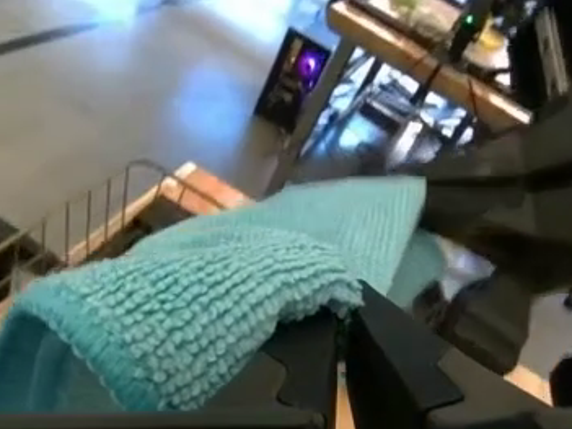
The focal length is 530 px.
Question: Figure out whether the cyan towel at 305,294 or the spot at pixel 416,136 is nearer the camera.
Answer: the cyan towel at 305,294

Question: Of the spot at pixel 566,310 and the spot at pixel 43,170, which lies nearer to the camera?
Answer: the spot at pixel 43,170

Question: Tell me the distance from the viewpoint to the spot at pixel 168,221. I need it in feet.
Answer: about 2.1 ft

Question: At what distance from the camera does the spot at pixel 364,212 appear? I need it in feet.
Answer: about 0.5 ft

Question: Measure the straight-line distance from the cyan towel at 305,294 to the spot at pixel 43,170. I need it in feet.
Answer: about 6.3 ft

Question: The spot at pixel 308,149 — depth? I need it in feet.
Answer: about 8.0 ft

